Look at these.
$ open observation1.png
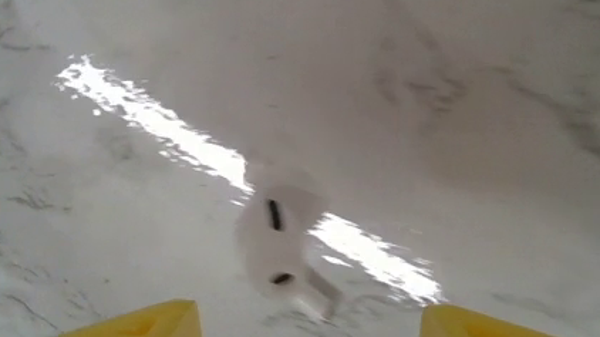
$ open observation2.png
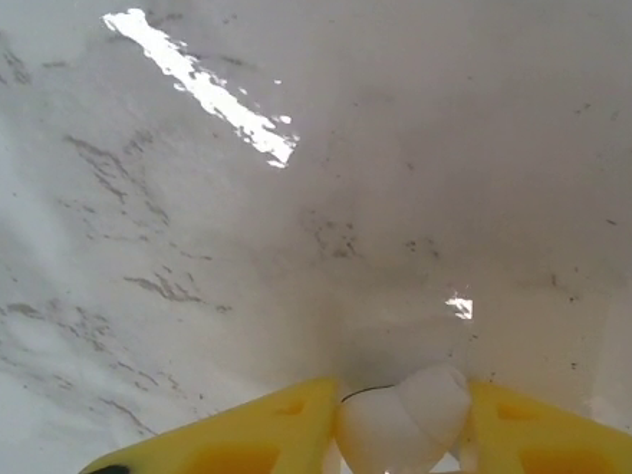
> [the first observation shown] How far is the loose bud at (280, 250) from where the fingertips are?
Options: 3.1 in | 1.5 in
1.5 in
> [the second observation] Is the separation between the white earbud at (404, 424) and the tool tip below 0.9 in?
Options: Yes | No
Yes
